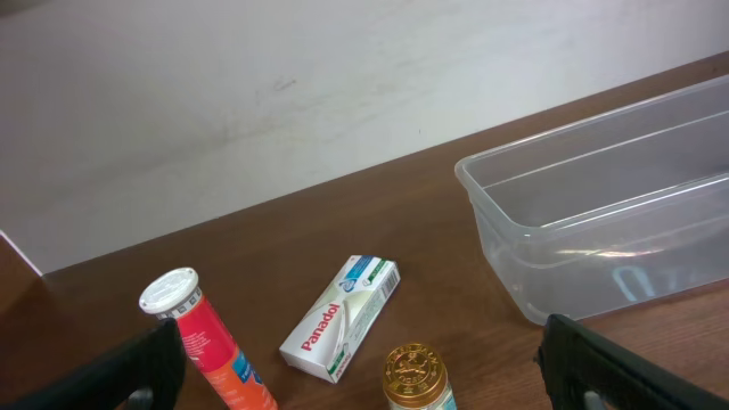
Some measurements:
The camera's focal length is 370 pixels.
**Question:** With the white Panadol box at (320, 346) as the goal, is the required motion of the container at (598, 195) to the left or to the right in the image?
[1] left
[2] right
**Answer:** [1] left

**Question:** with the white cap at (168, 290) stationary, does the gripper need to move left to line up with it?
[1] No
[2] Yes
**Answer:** [2] Yes

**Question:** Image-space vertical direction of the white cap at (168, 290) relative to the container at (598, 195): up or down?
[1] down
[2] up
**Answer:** [1] down

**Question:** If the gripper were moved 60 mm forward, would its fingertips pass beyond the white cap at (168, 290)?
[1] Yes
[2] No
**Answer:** [2] No

